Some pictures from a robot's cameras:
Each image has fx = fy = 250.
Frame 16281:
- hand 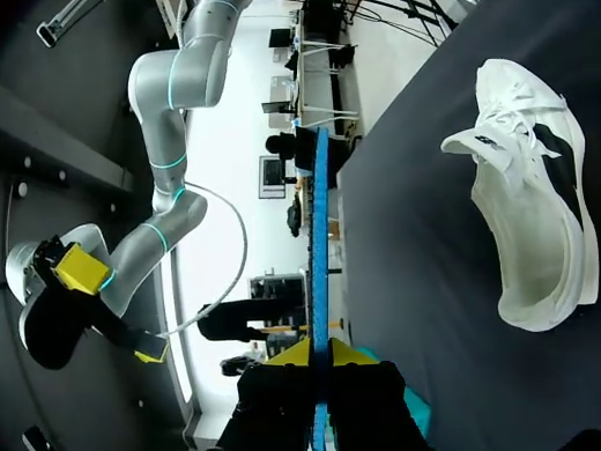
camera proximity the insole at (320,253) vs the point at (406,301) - The insole at (320,253).
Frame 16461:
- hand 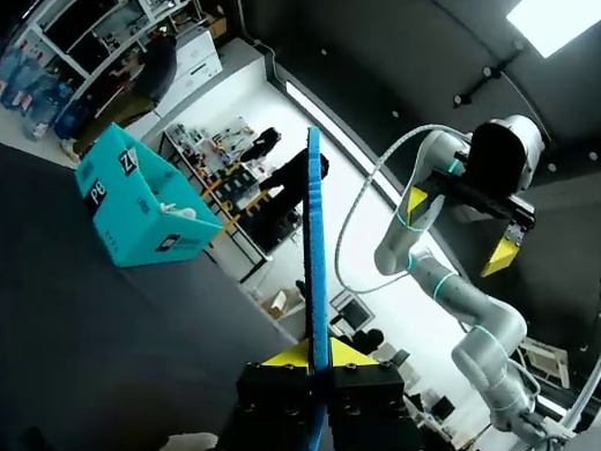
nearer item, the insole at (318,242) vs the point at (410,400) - The insole at (318,242).
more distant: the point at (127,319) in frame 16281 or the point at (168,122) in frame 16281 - The point at (127,319) in frame 16281.
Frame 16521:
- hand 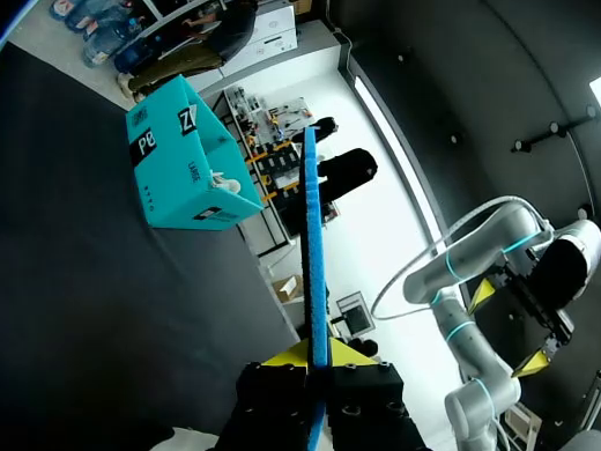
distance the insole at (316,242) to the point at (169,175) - 40 centimetres.
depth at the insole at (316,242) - 9 centimetres.
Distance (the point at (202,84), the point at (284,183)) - 180 centimetres.
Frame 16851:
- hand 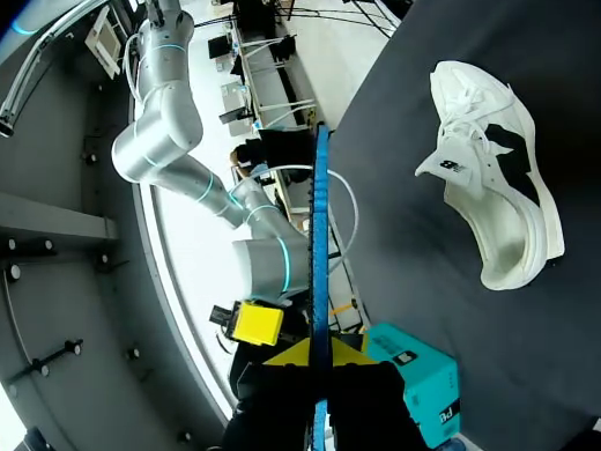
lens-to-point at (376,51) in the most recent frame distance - 137 centimetres.
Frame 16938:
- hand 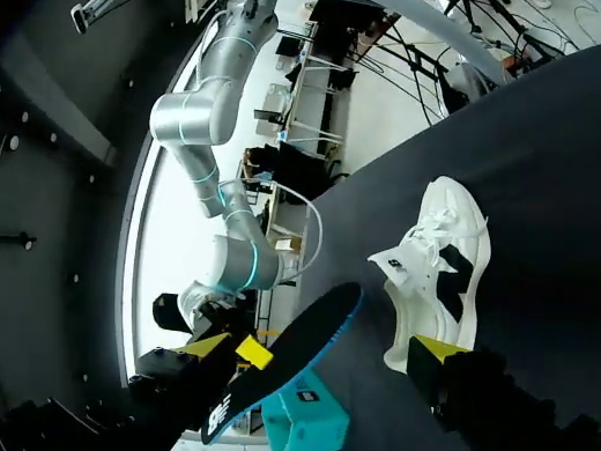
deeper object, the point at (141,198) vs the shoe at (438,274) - The point at (141,198).
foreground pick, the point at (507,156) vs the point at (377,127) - The point at (507,156).
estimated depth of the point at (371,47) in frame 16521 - 299 centimetres.
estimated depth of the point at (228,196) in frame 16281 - 326 centimetres.
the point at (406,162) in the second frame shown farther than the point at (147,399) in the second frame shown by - 287 centimetres.
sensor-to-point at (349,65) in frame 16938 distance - 340 centimetres.
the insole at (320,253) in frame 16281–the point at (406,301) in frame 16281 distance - 48 centimetres.
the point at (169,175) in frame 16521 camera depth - 39 centimetres.
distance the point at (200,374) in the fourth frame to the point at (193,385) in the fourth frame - 28 centimetres.
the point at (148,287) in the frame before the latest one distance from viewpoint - 268 centimetres.
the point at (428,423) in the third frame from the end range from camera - 293 centimetres.
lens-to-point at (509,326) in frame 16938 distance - 20 centimetres.
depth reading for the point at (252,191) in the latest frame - 332 centimetres.
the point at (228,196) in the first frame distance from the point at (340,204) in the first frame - 254 centimetres.
